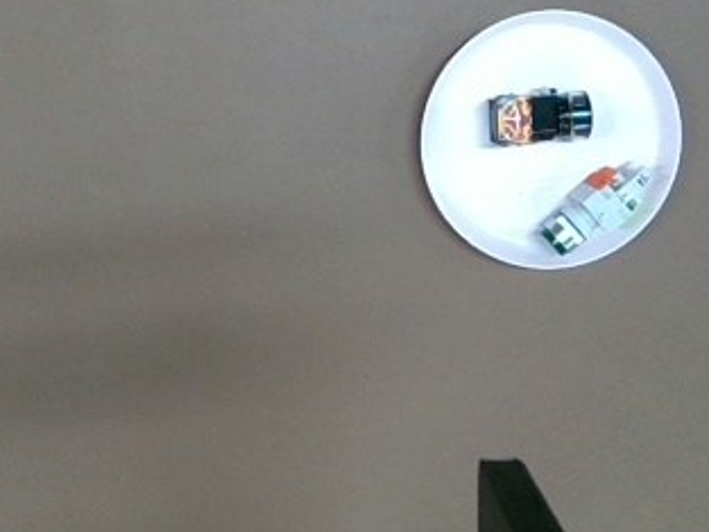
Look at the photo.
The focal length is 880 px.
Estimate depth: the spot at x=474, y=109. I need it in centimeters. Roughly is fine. Depth: 63 cm.
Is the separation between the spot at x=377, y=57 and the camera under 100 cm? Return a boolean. true
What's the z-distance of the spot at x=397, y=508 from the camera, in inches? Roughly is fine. About 27 in from the camera.
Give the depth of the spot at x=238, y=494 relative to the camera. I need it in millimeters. 687 mm, roughly.
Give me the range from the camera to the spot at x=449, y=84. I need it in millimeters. That's 623 mm.
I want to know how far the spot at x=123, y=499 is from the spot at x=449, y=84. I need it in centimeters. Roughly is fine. Looks like 40 cm.
